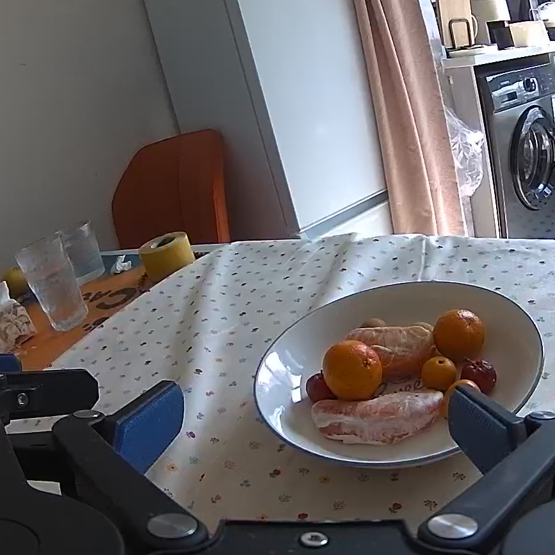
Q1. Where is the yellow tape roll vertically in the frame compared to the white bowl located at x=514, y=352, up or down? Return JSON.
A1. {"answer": "up"}

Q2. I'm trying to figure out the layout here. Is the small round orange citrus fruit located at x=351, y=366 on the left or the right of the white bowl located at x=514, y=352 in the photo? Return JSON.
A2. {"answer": "left"}

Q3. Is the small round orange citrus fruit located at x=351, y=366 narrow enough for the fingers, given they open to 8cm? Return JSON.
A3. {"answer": true}

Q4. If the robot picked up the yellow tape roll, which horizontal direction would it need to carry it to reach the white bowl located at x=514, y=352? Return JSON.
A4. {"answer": "right"}

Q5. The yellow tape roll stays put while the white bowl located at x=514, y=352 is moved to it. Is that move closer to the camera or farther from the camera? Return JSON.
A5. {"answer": "farther"}

